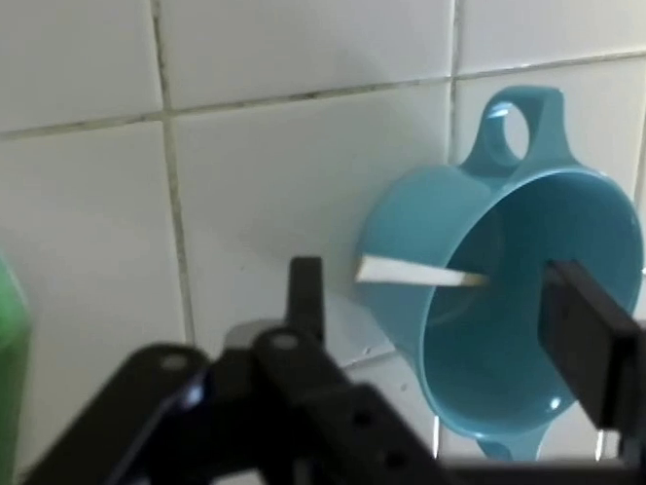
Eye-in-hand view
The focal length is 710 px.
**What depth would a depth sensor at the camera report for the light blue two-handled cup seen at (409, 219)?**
24.4 centimeters.

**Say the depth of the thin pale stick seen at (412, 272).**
22.5 centimeters.

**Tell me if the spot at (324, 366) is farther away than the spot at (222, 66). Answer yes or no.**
No.

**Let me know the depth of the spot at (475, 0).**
26.1 centimeters.

